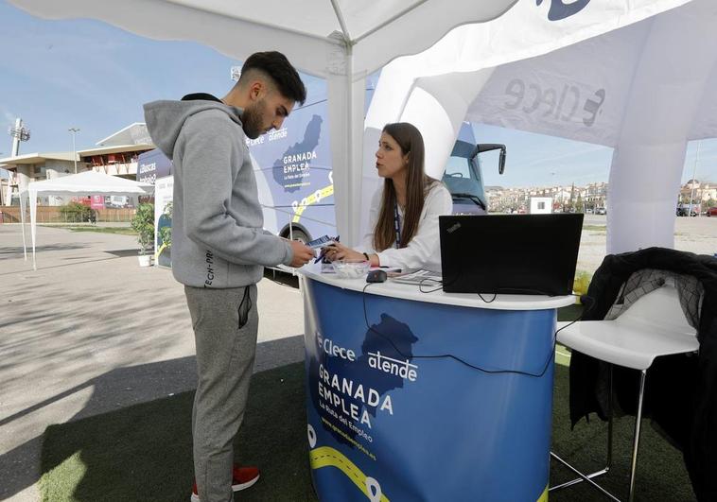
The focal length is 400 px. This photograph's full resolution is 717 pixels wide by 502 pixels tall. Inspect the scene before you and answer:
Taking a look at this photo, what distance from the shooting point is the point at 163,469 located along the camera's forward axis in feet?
6.88

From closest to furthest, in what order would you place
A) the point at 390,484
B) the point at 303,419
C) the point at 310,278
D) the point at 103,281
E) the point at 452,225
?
the point at 452,225 → the point at 390,484 → the point at 310,278 → the point at 303,419 → the point at 103,281

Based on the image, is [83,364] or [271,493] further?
[83,364]

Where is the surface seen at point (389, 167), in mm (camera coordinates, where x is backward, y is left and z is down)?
(-2158, -164, -445)

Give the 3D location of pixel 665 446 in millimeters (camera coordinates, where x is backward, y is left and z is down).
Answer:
(-2260, -1716, 1095)

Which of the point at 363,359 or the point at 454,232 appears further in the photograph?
the point at 363,359

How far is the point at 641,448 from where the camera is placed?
7.41ft

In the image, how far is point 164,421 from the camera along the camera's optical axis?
2572 millimetres

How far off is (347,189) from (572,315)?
130 inches

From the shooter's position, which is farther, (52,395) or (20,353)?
(20,353)

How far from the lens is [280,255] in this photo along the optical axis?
1.45 meters

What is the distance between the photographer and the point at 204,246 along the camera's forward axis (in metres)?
1.41

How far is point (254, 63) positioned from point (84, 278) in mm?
8217

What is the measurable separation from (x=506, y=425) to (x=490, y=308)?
1.23ft

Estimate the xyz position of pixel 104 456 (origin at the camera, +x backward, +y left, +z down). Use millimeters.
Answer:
(-2209, 1388, 1122)

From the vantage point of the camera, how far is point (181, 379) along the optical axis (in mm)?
3215

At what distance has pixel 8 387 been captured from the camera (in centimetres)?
309

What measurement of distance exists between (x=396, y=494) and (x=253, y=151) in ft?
21.4

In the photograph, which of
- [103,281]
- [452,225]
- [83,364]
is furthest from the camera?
[103,281]

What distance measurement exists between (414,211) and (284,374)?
189 cm

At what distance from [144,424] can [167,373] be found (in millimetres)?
841

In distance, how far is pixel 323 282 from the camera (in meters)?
1.70

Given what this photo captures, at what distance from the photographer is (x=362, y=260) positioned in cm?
186
